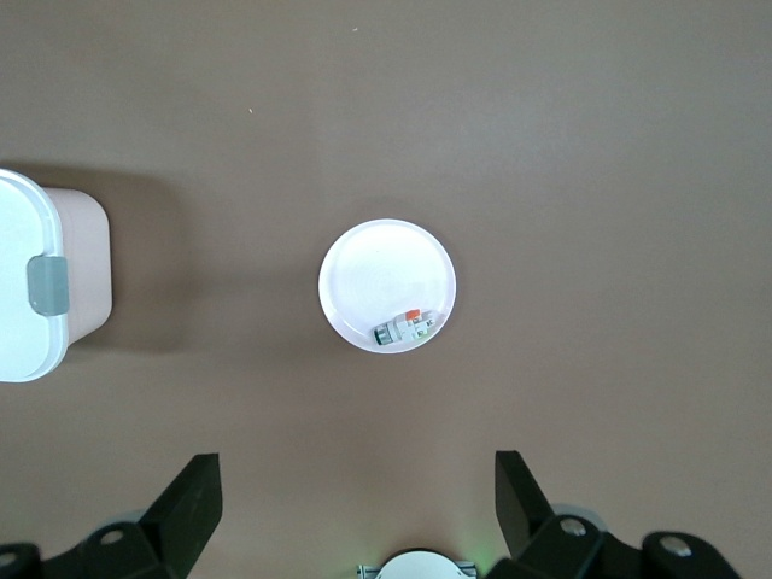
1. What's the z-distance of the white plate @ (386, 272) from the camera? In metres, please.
0.639m
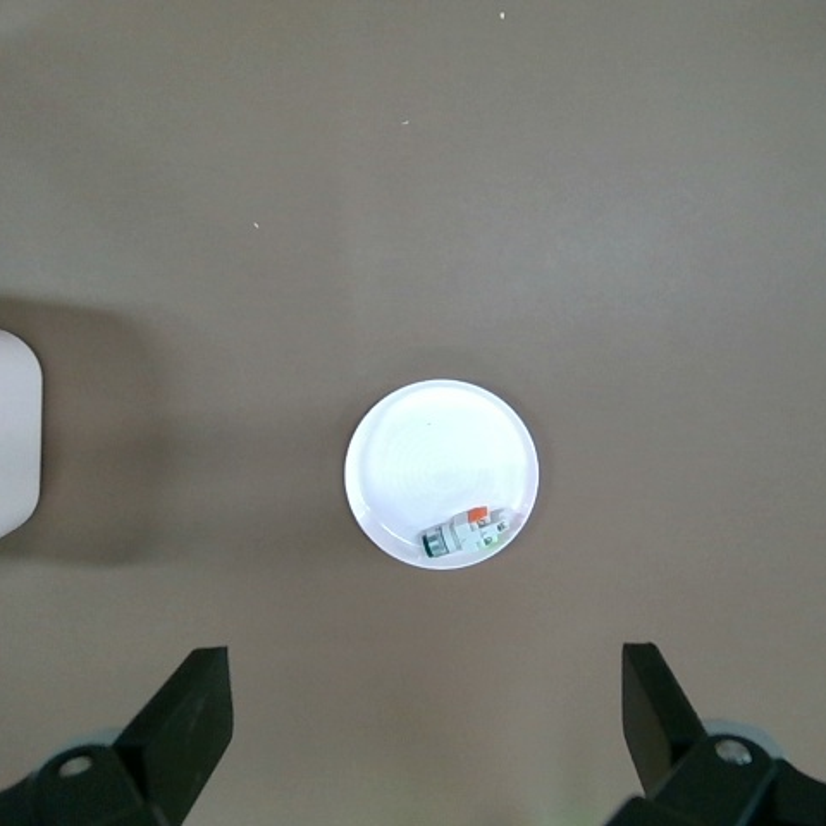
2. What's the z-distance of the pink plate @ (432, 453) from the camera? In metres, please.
0.646m
